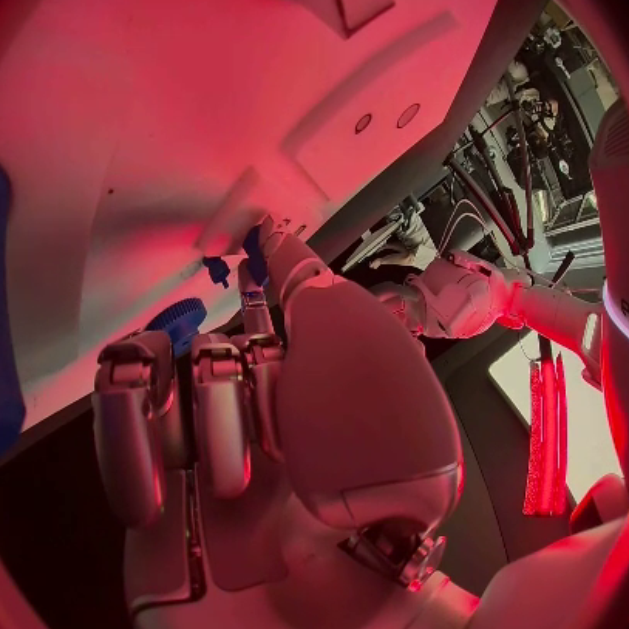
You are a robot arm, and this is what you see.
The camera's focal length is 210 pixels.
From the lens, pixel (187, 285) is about 0.13 metres away.
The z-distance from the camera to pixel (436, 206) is 1.24 metres.
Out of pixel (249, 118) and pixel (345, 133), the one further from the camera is pixel (345, 133).
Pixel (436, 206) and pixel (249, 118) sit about 1.56 metres from each other.
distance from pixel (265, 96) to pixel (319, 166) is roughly 0.06 metres
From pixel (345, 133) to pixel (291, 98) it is 0.04 metres.
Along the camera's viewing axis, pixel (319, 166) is 0.11 metres out.
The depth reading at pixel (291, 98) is 0.07 metres.
